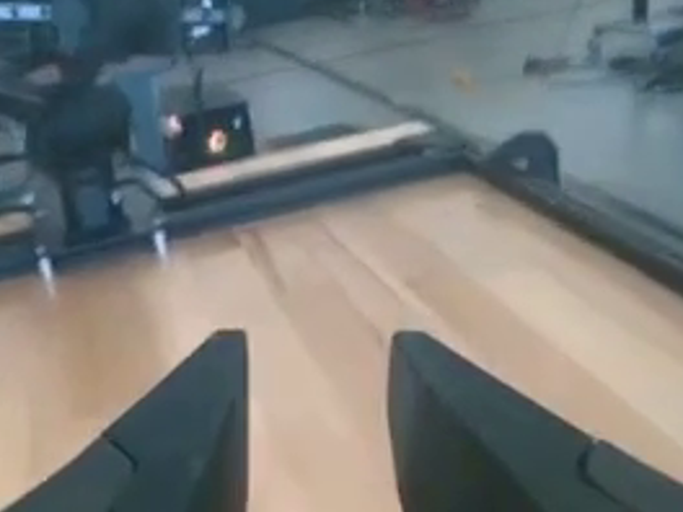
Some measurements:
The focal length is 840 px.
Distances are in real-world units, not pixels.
The distance separating the point at (464, 254) and the point at (645, 365) is roughly 0.195 metres.
The point at (34, 417) sits 0.530 metres from the camera.
From the look of it, the point at (446, 153) is 0.860 metres from the camera.
The actual distance between the point at (446, 153) and the point at (415, 94) is close to 3.224 metres.
From the lens, the point at (415, 94) is about 4.009 metres away.
Along the camera's viewing axis, the point at (464, 254) is 0.683 metres out.
From the lens, the point at (645, 365) is about 0.518 metres away.
The straight-line distance between the point at (624, 3) and the point at (89, 471) is 4.522 metres.
